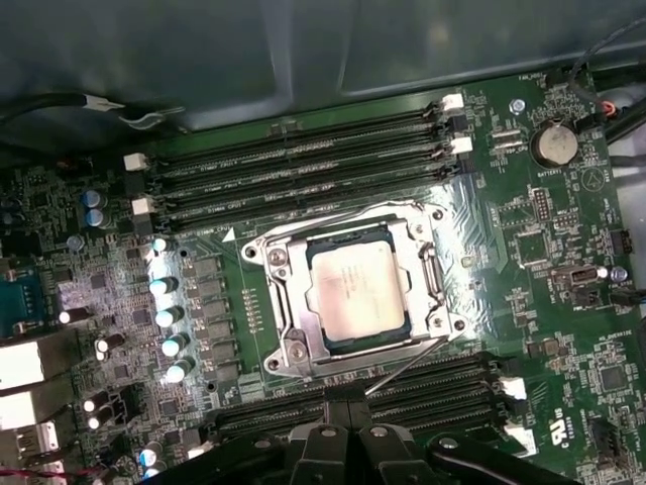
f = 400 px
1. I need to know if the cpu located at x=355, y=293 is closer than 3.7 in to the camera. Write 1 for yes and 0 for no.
0
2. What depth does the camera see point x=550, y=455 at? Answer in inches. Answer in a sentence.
The camera sees point x=550, y=455 at a depth of 7.9 in.
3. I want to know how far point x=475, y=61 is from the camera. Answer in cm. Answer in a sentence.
The camera is separated from point x=475, y=61 by 18.2 cm.
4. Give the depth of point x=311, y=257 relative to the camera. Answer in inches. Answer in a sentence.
Seen from the camera, point x=311, y=257 lies at a depth of 7.6 in.
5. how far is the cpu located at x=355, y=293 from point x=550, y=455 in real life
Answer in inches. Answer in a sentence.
The distance of point x=550, y=455 from the cpu located at x=355, y=293 is about 5.2 in.
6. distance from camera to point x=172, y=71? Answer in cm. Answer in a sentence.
Point x=172, y=71 is at a depth of 14.2 cm.
